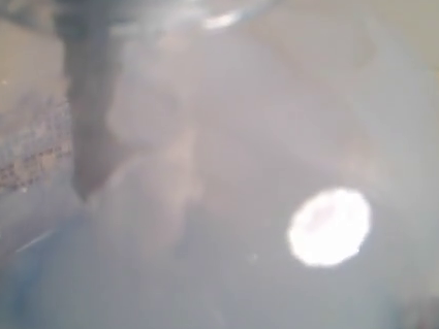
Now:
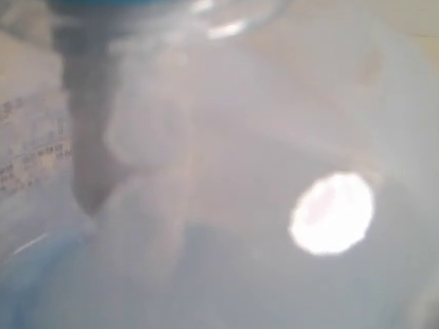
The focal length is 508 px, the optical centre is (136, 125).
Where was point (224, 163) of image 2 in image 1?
[245, 178]
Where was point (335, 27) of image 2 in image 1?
[365, 58]
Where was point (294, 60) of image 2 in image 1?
[323, 85]
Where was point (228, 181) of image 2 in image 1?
[248, 196]
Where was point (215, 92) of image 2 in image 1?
[242, 107]
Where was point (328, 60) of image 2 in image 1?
[356, 90]
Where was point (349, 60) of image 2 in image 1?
[376, 92]
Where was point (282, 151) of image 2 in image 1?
[303, 173]
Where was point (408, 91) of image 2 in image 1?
[431, 130]
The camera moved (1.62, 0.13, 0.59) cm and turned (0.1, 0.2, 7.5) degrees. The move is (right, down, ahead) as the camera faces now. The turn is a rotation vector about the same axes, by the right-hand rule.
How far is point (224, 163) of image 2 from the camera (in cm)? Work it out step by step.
In image 1: (245, 178)
Lens distortion: small
With the camera's turn undone = (245, 178) rotated by (-0.1, -0.2, -7.5) degrees = (249, 164)
Disparity in x = 249 - 224 = 25 px
Pixels from centre = 249 - 136 = 113 px
Depth = (focal length * move right - pixels from centre * move ahead) / disparity = (508 * 1.62 - 113 * 0.59) / 25 = (822.96 - 66.67) / 25 = 756.29 / 25 = 30.3 cm
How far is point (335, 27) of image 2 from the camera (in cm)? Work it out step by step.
In image 1: (365, 58)
Lens distortion: small
With the camera's turn undone = (365, 58) rotated by (-0.1, -0.2, -7.5) degrees = (352, 30)
Disparity in x = 352 - 335 = 17 px
Pixels from centre = 352 - 136 = 216 px
Depth = (focal length * move right - pixels from centre * move ahead) / disparity = (508 * 1.62 - 216 * 0.59) / 17 = (822.96 - 127.44) / 17 = 695.52 / 17 = 40.9 cm
